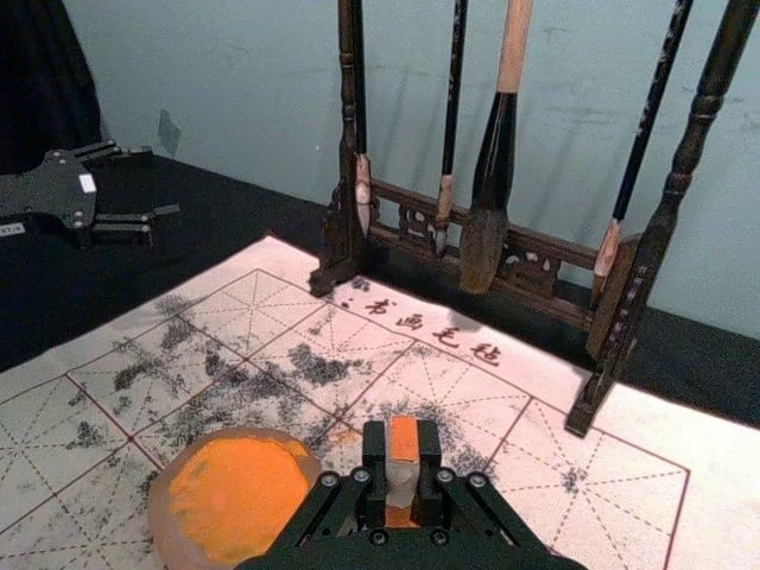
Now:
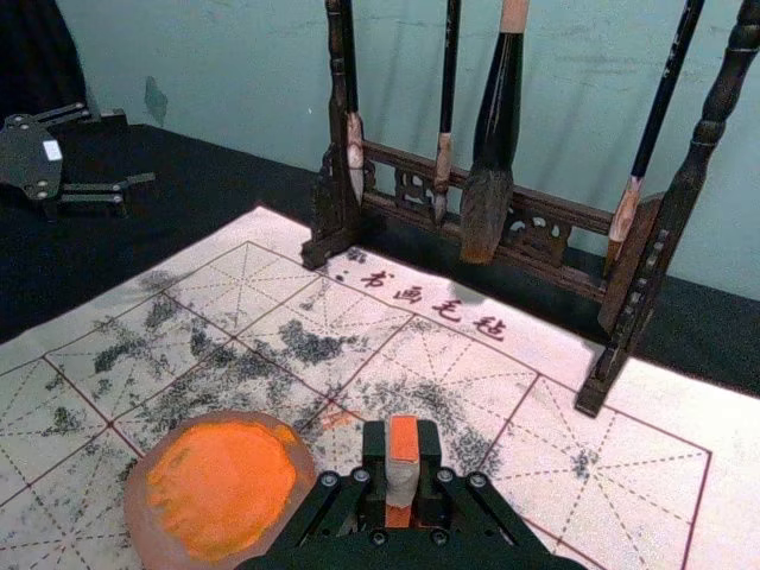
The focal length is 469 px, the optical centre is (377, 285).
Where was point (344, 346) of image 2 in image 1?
[350, 368]
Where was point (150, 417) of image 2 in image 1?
[168, 432]
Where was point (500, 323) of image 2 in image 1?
[495, 349]
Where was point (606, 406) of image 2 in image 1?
[593, 427]
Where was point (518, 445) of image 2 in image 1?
[512, 462]
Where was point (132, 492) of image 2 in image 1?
[153, 501]
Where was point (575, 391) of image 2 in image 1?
[565, 413]
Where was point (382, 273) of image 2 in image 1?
[386, 301]
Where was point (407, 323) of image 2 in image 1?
[409, 348]
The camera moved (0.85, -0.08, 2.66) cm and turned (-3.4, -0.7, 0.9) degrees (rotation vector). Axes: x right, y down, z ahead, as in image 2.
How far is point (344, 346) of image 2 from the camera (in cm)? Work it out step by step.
Same point in image 1: (350, 368)
Lens distortion: small
With the camera's turn undone = (350, 368) rotated by (3.4, 0.7, -0.9) degrees = (357, 340)
Parallax in x = 357 - 344 = 13 px
Pixels from centre = 357 - 377 = -20 px
Depth = (focal length * move right - pixels from centre * move ahead) / parallax = (469 * 0.85 - (-20) * 2.66) / 13 = (398.65 - (-53.2)) / 13 = 451.85 / 13 = 34.8 cm
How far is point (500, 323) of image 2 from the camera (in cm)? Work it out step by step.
Same point in image 1: (495, 349)
Lens distortion: small
With the camera's turn undone = (495, 349) rotated by (3.4, 0.7, -0.9) degrees = (501, 319)
Parallax in y = 319 - 323 = -4 px, too small to triangulate
Depth ~ 35.0 cm
